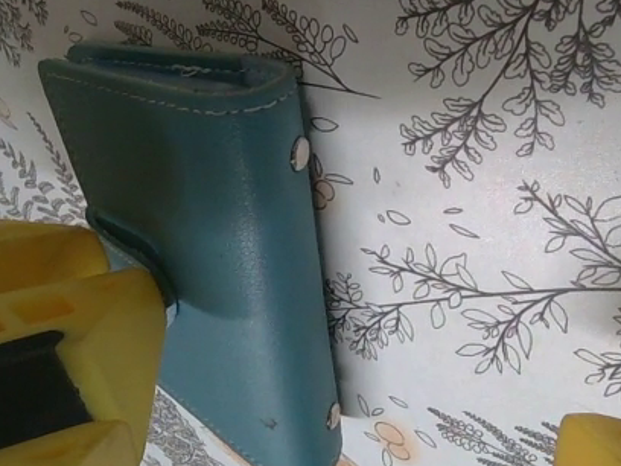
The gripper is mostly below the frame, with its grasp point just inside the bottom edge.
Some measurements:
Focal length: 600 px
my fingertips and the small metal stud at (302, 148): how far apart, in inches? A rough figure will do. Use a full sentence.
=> The separation between the fingertips and the small metal stud at (302, 148) measures 2 inches.
